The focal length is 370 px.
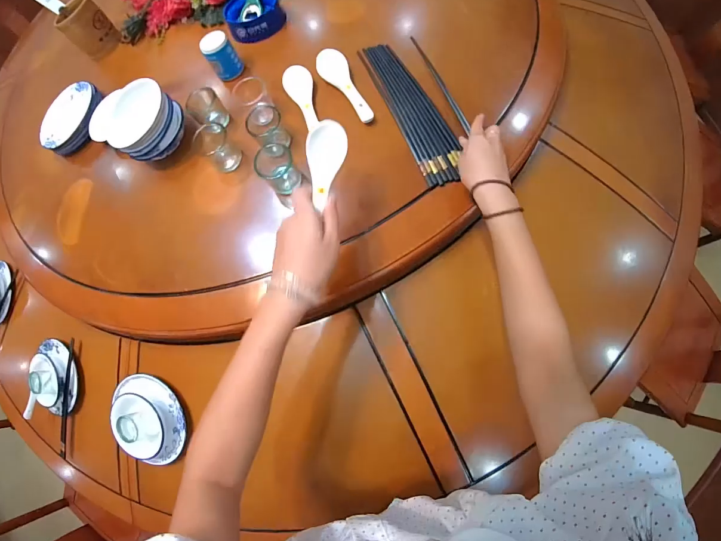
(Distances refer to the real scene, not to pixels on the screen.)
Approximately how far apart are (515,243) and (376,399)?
0.289m

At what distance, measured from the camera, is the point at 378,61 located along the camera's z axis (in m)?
0.523

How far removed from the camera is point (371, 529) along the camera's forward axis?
25.8cm

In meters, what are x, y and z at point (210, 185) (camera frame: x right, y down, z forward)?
(-0.226, -0.128, 0.511)

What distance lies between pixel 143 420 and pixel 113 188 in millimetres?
410

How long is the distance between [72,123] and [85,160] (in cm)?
10.5

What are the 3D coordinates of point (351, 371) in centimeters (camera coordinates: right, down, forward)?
(-1.1, 14.6, 51.5)

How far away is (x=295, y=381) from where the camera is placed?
20.44 inches

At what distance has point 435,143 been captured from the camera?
48.7 cm

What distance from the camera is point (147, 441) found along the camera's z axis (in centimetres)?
48.5

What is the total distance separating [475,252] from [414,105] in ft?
0.768

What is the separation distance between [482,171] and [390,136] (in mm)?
184

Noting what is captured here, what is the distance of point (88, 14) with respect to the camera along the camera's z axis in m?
0.482

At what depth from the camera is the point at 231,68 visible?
20.01 inches

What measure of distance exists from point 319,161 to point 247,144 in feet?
0.675

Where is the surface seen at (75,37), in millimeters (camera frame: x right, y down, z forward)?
(-641, -531, 515)

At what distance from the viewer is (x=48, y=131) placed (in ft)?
1.694

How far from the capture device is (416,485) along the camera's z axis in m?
0.461
